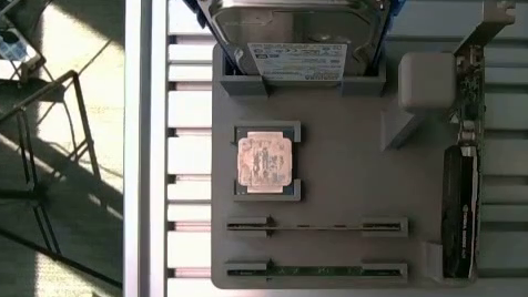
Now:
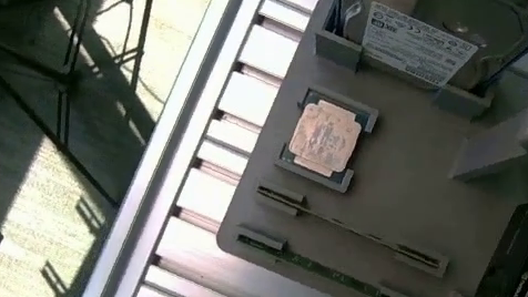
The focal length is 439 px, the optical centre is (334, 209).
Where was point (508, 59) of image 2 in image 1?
[376, 42]
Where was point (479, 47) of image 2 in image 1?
[347, 43]
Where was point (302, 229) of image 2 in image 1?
[278, 245]
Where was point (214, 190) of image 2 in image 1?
[194, 241]
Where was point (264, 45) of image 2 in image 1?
[185, 105]
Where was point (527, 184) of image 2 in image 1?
[447, 129]
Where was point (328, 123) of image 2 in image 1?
[263, 148]
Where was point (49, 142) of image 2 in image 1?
[43, 256]
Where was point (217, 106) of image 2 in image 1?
[167, 172]
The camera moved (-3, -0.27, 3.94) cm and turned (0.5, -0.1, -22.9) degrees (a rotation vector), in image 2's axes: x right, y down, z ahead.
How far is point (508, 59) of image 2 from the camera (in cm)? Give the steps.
Match in image 1: (376, 42)
Lens distortion: small
Corrected for the turn = (376, 42) rotated by (-0.5, 0.1, 22.9) degrees = (437, 76)
Shift in x = 437 − 508 = -71 px
Pixels from centre = 437 − 334 = 103 px
Depth = (focal length × move right − pixels from centre × move ahead) ÷ shift = (439 × (-3) − 103 × 3.94) ÷ (-71) = (-1317 − 405.82) ÷ (-71) = -1722.82 ÷ (-71) = 24.3 cm
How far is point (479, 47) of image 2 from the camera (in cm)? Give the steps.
Match in image 1: (347, 43)
Lens distortion: small
Corrected for the turn = (347, 43) rotated by (-0.5, 0.1, 22.9) degrees = (410, 65)
Shift in x = 410 − 479 = -69 px
Pixels from centre = 410 − 334 = 76 px
Depth = (focal length × move right − pixels from centre × move ahead) ÷ shift = (439 × (-3) − 76 × 3.94) ÷ (-69) = (-1317 − 299.44) ÷ (-69) = -1616.44 ÷ (-69) = 23.4 cm
